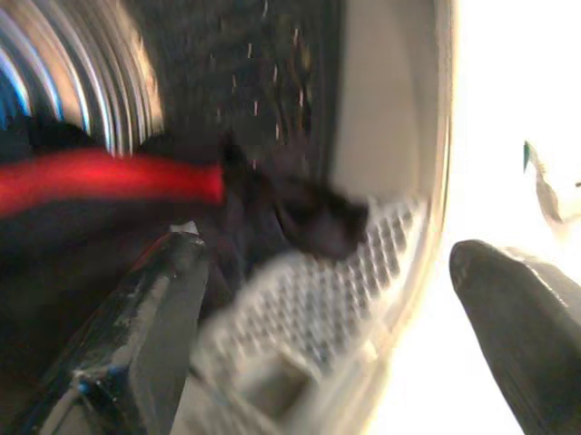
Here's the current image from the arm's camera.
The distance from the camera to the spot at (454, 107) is 8.0 inches.
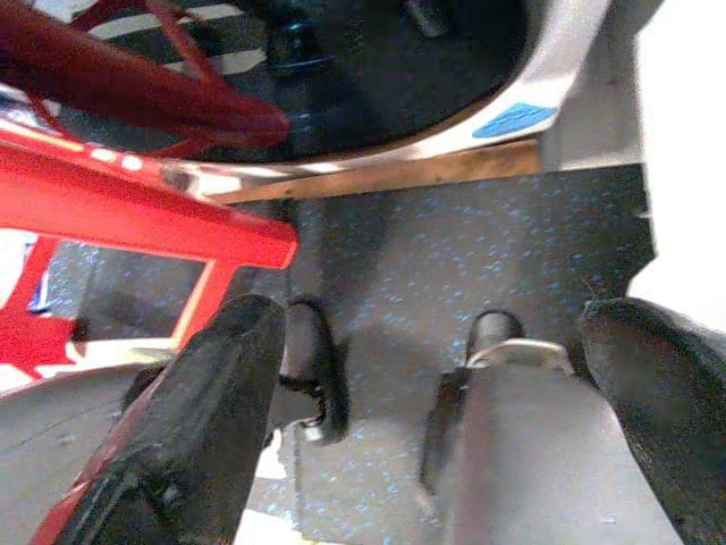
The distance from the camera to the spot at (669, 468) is 3.0 inches.
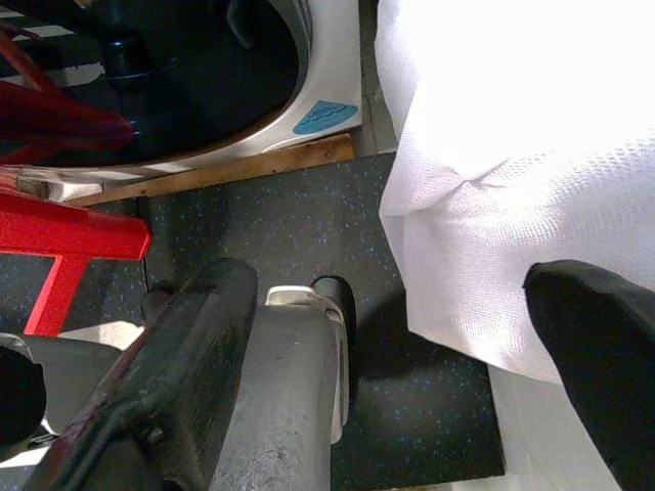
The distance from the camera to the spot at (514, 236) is 5.6 inches.
